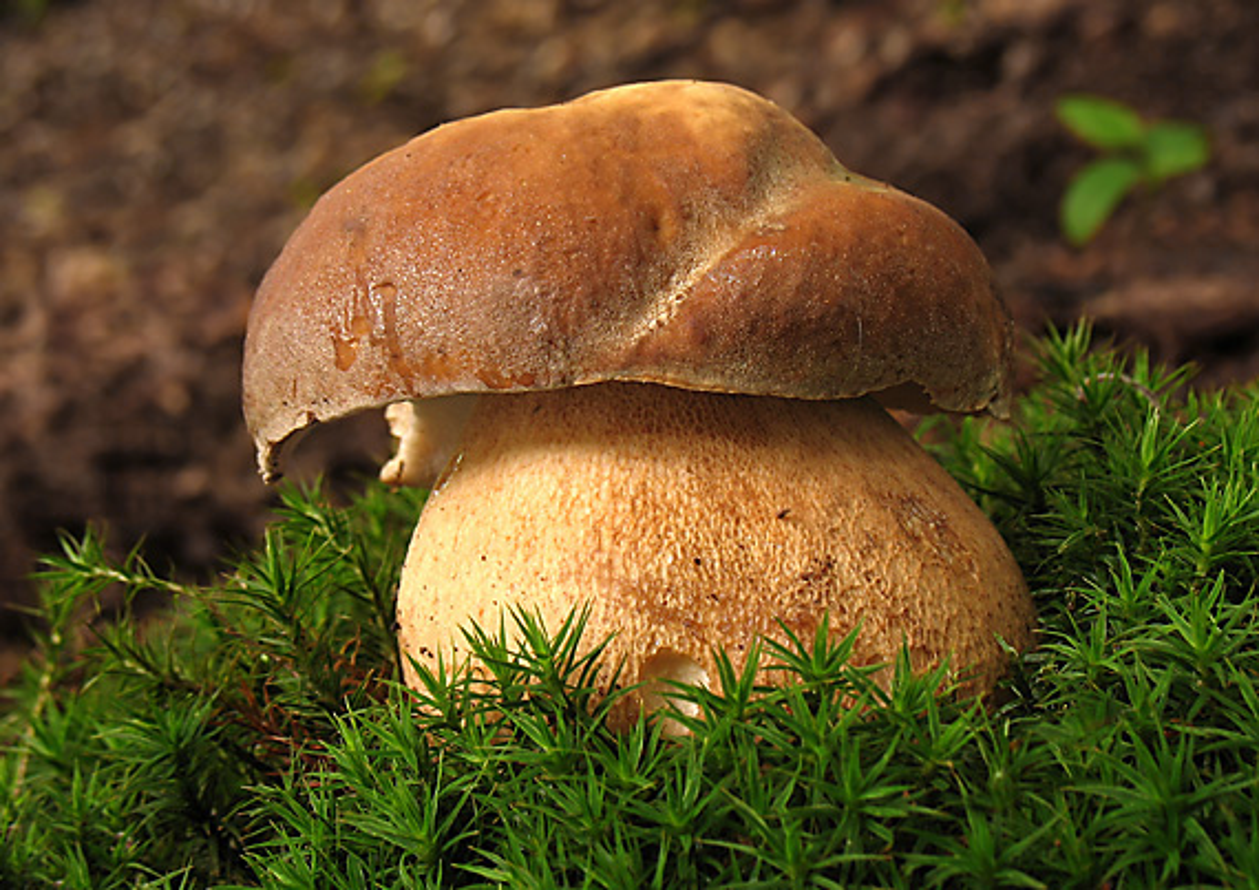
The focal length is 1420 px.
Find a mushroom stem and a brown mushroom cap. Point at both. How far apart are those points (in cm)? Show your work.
Mushroom stem: at (707, 531), depth: about 21.8 cm
Brown mushroom cap: at (621, 268), depth: about 20.5 cm
Difference across the image: about 4.1 cm
Depth difference = 21.8 - 20.5 = 1.3 cm
Total distance = sqrt(difference across the image^2 + depth difference^2) = sqrt(4.1^2 + 1.3^2) = 4.3 cm
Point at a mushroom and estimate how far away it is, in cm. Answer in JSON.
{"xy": [654, 380], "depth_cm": 20.6}
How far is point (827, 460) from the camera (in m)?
0.23
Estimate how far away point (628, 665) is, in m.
0.21
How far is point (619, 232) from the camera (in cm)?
20.6
